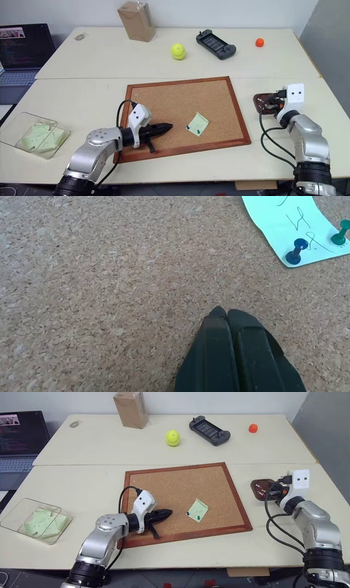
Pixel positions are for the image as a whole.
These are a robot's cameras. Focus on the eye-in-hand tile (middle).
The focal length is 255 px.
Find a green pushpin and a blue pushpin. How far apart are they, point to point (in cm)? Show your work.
Green pushpin: at (342, 232), depth ≈ 13.9 cm
Blue pushpin: at (297, 251), depth ≈ 12.6 cm
Difference in the image plane ≈ 3.3 cm
Depth difference = 13.9 - 12.6 = 1.3 cm
Distance = √(difference in the image plane² + depth difference²) = √(3.3² + 1.3²) = 3.5 cm
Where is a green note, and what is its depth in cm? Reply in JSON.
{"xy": [290, 215], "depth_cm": 15.6}
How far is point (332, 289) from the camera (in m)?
0.124
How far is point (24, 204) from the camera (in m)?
0.139
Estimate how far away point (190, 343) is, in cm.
9.9
